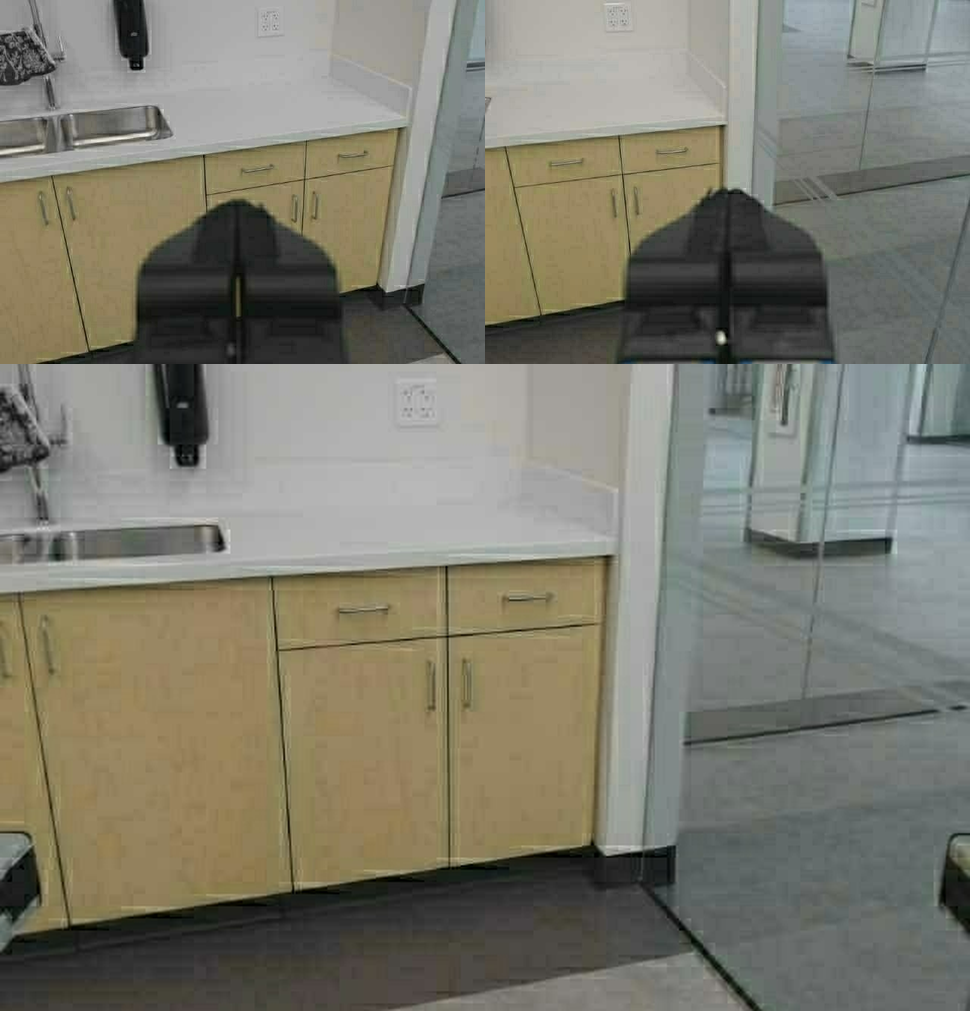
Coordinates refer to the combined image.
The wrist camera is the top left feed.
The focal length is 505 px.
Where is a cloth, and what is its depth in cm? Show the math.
Position in the image: (23, 55)
Edges: (27, 27), (27, 79)
Apparent span = 79 - 27 = 52 px
Real span ≈ 16.2 cm
Depth = focal length × real span / apparent span = 505 × 16.2 / 52 = 157.3 cm
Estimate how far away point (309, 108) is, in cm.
170.5
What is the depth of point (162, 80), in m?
1.866
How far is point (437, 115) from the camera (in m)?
1.601
